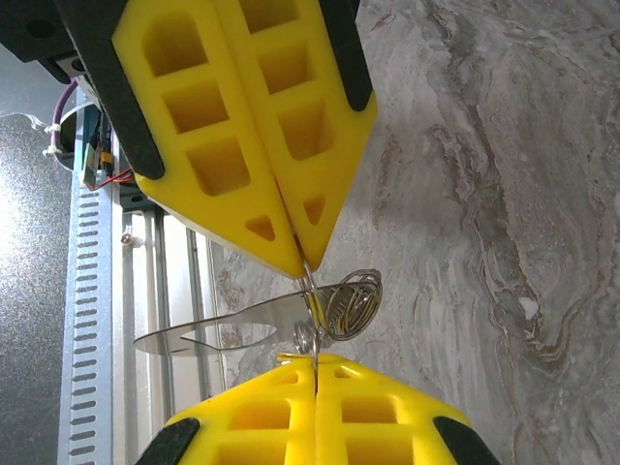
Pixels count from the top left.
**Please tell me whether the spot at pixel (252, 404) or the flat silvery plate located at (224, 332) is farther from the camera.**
the flat silvery plate located at (224, 332)

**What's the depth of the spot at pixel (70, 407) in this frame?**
301 millimeters

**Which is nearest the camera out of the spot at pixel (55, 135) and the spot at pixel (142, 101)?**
the spot at pixel (142, 101)

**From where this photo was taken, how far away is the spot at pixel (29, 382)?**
307 millimeters

